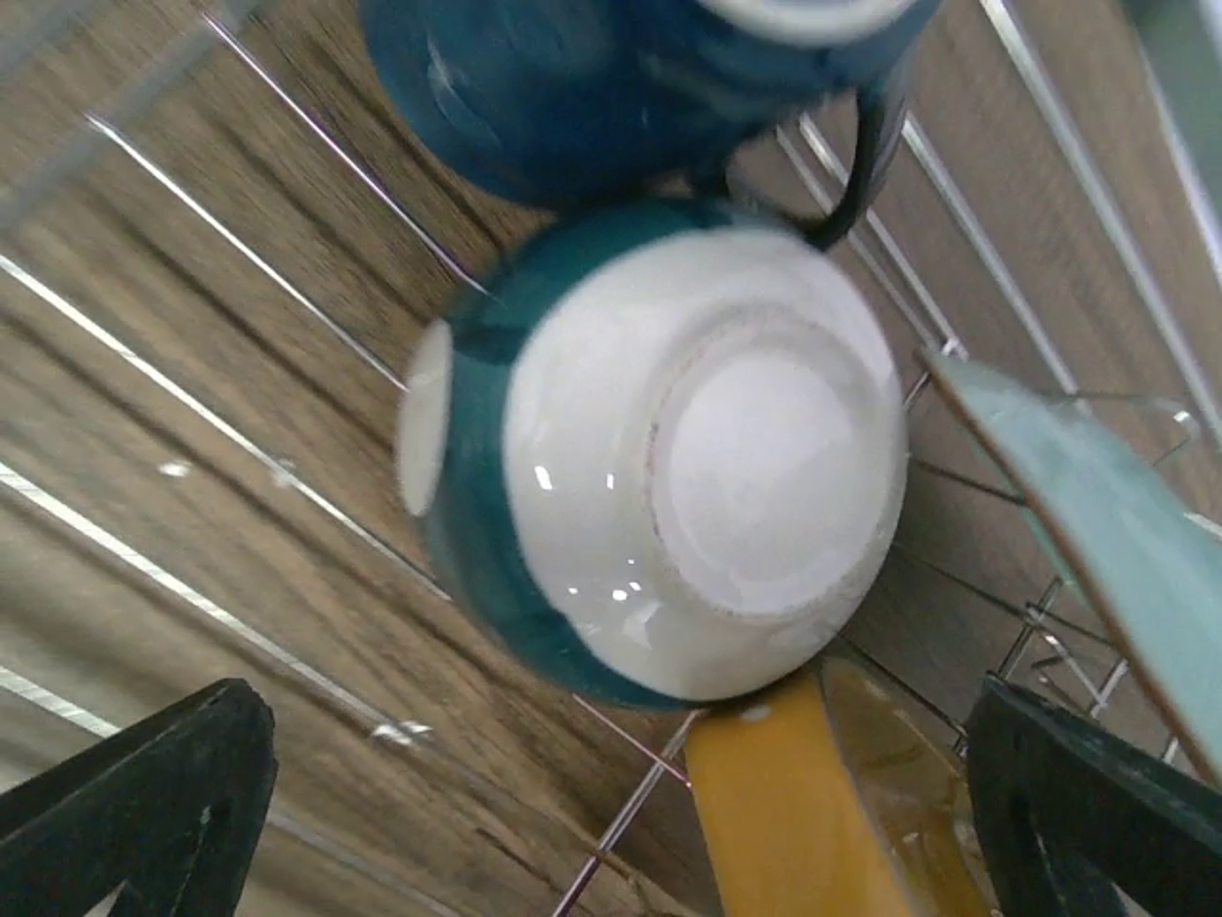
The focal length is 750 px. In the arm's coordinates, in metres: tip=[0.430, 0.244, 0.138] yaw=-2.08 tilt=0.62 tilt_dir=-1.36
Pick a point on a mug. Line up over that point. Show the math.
Mug: pixel (652, 447)
Spot straight below the gripper: (490, 631)
Gap right in the image ≈ 0.019 m
Gap up in the image ≈ 0.034 m
Image right, in the arm's axes = (cos(yaw), sin(yaw)) = (cos(-2.08), sin(-2.08)) = (-0.487, -0.873)
Image up, in the arm's axes = (-sin(yaw), cos(yaw)) = (0.873, -0.487)
Move = gap right × image right + gap up × image up = 0.019 × (-0.487, -0.873) + 0.034 × (0.873, -0.487) = (0.020, -0.033) m
New position = tip + move = (0.430, 0.244) + (0.020, -0.033) = (0.450, 0.211) m
Distance to move = √(0.020² + (-0.033)²) = 0.039 m
Lined up already (within 0.02 m)? 0.039 ≥ 0.02, so no
